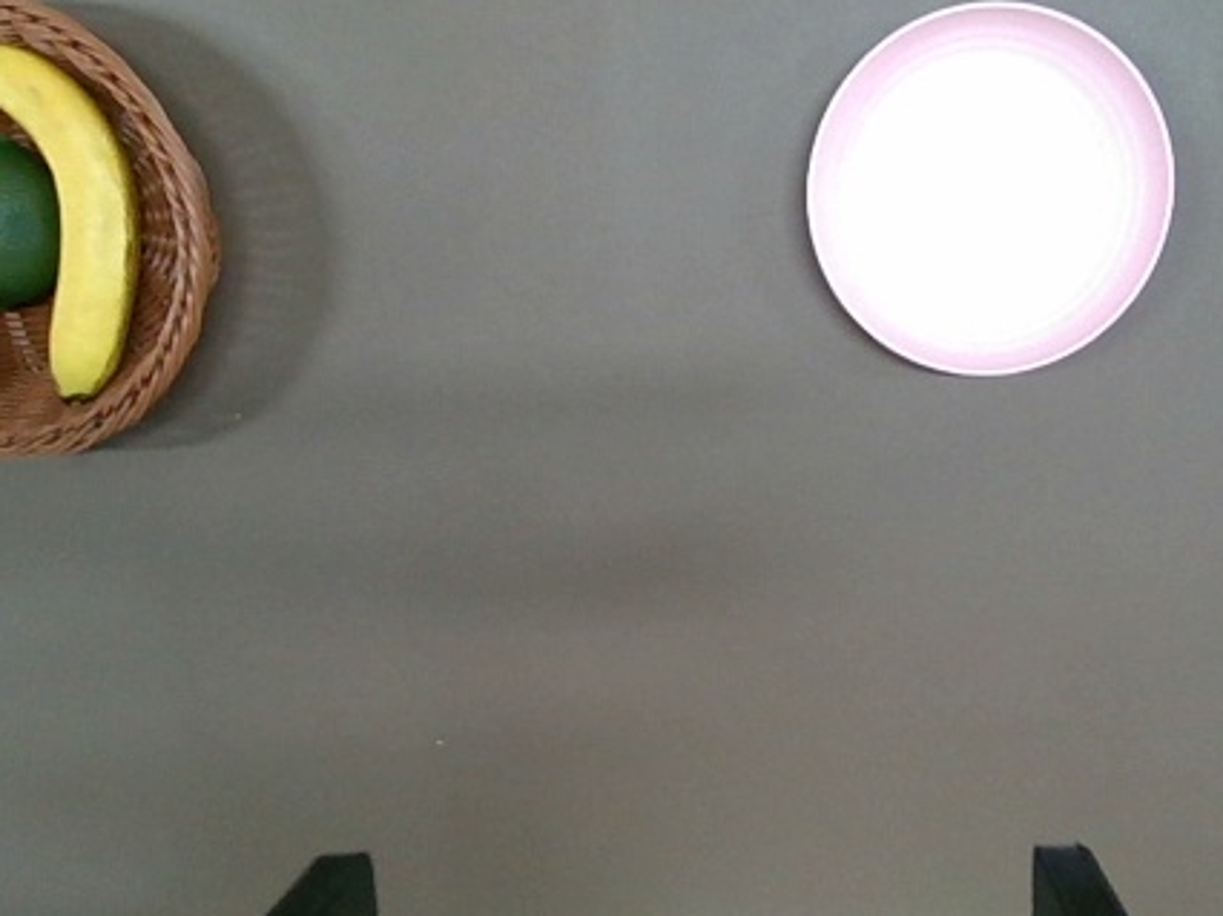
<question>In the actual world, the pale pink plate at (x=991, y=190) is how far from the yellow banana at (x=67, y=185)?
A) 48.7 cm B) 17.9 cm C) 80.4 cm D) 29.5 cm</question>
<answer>A)</answer>
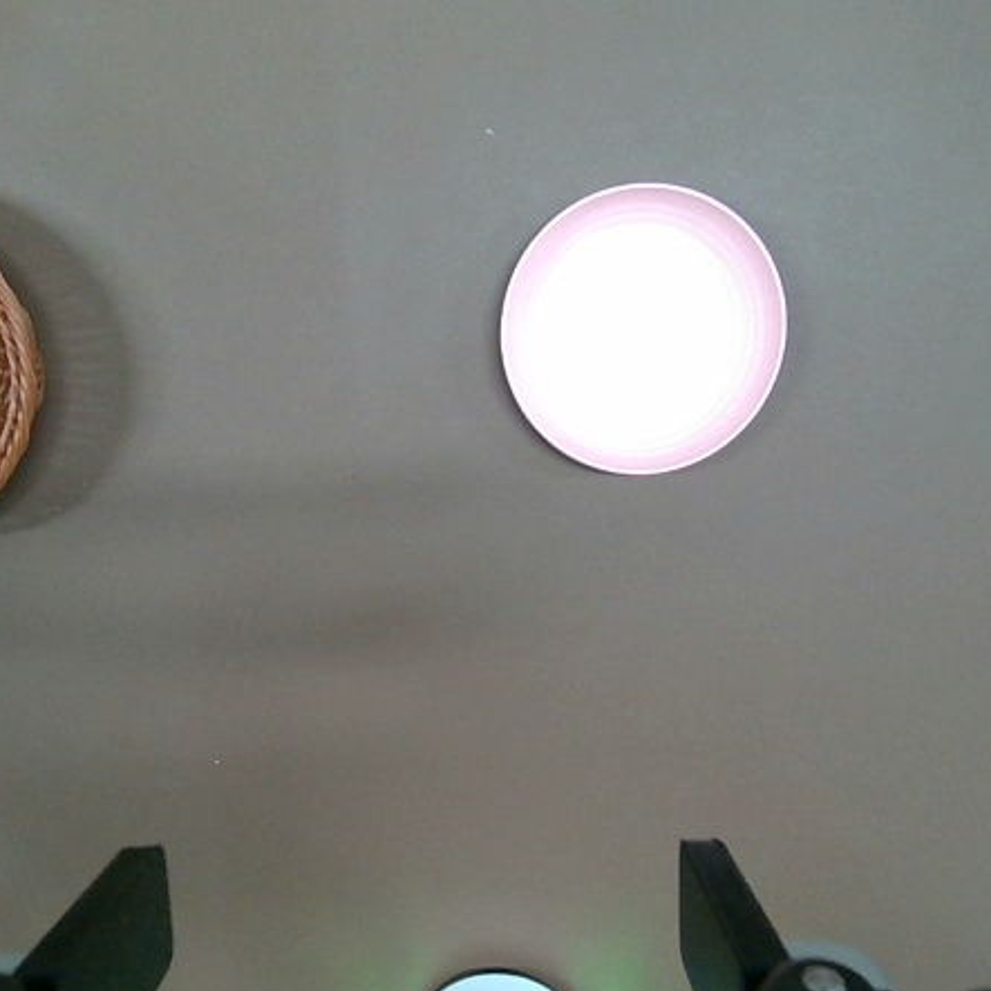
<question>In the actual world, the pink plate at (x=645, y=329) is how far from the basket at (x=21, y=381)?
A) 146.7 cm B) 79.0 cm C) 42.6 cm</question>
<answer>C)</answer>
